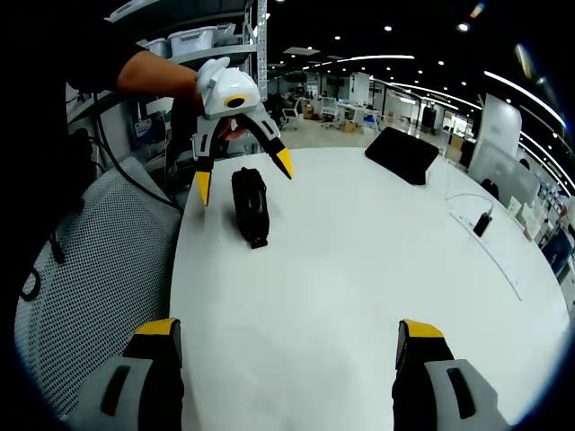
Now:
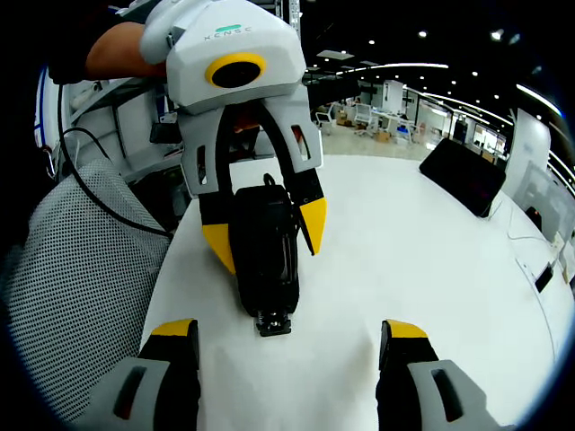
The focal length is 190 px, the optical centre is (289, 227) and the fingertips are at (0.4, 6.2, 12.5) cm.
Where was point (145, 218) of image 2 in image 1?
[164, 196]
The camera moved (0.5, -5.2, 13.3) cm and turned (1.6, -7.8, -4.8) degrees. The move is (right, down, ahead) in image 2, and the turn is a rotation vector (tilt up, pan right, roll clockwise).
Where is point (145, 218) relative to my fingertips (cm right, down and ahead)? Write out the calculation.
In image 1: (164, 196)
Lens distortion: too large to triangulate
Depth by eye ≈ 20.8 cm
Right of the camera ≈ -19.8 cm
Down from the camera ≈ -1.3 cm
Offset = (right, down, depth) - fingertips = (-19.8, -1.3, 20.8) - (0.4, 6.2, 12.5) = (-20.2, -7.5, 8.3) cm
If I closed now, would that point be between the fingertips? no
